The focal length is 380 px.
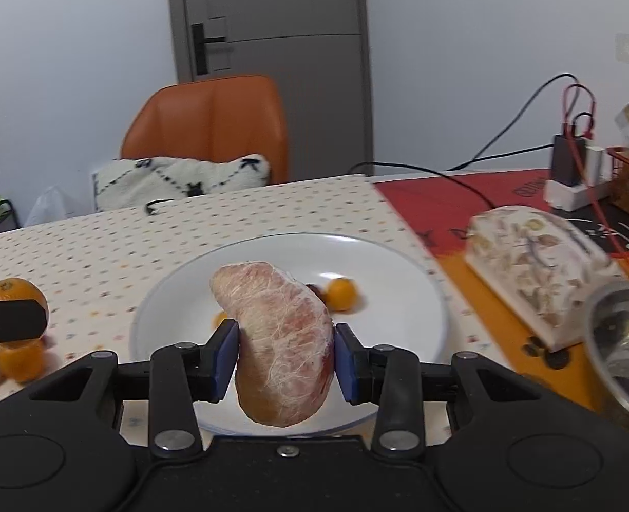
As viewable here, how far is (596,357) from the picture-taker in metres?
0.165

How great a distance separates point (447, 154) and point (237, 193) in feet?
2.855

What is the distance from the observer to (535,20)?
0.629 m

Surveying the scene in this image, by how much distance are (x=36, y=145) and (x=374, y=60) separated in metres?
1.657

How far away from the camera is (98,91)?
1.408 m

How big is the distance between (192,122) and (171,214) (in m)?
0.537

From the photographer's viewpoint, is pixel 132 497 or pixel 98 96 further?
pixel 98 96

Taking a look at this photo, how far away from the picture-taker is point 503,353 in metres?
0.244

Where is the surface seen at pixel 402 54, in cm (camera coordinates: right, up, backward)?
(35.1, 76.8, -130.8)

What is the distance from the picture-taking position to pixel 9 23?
1105 millimetres

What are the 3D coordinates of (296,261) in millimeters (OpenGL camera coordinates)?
(-15, -5, -322)

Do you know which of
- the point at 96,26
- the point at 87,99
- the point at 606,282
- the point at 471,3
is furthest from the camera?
the point at 87,99

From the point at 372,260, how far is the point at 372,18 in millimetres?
1592

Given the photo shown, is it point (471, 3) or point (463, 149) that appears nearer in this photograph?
point (471, 3)

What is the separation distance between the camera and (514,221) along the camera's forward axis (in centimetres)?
27.7

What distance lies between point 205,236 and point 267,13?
1435mm

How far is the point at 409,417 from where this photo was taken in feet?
0.216

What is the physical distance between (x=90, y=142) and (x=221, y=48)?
74.8 centimetres

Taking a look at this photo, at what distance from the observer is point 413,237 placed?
1.268ft

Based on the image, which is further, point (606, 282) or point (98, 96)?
point (98, 96)

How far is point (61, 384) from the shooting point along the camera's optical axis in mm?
69

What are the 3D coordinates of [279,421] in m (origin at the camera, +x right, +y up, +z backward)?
(-0.011, -0.053, -0.114)

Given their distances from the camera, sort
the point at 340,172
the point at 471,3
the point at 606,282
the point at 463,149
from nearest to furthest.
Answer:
the point at 606,282 < the point at 471,3 < the point at 463,149 < the point at 340,172
